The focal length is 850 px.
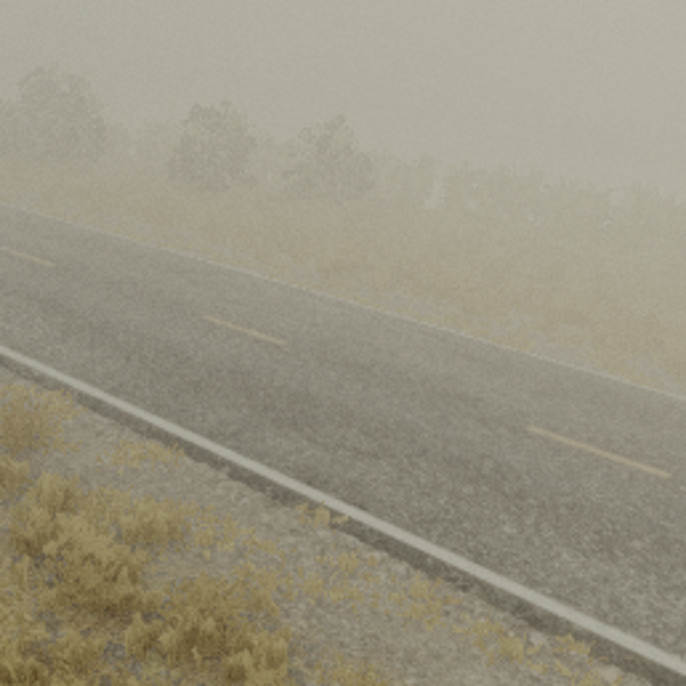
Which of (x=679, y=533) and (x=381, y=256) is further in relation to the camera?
(x=381, y=256)

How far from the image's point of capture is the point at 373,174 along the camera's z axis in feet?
105

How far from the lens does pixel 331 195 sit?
30.0m

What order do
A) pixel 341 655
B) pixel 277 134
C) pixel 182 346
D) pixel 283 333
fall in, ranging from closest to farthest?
pixel 341 655 → pixel 182 346 → pixel 283 333 → pixel 277 134

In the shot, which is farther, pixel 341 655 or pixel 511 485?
pixel 511 485

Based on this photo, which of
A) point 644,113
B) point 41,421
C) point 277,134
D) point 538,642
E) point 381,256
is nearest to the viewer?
point 538,642

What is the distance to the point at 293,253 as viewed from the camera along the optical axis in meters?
20.9

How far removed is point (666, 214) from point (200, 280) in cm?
1520

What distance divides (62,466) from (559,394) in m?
7.59

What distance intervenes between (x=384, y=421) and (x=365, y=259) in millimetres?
9202

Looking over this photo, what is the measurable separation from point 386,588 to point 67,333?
290 inches

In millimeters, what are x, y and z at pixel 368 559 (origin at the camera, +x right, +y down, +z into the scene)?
(227, 2190, 8560)

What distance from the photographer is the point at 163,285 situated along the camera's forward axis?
53.8 feet

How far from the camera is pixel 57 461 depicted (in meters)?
9.50

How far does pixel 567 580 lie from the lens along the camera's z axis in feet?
27.9

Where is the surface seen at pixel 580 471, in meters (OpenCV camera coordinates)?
(2.76, 1.60, 10.82)

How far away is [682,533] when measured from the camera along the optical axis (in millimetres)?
9702

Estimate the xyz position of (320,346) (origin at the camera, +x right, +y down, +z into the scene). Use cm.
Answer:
(-44, 10, 1404)

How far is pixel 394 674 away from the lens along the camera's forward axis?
697cm

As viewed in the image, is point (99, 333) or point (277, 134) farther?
point (277, 134)

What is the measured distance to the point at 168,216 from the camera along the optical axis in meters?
22.2
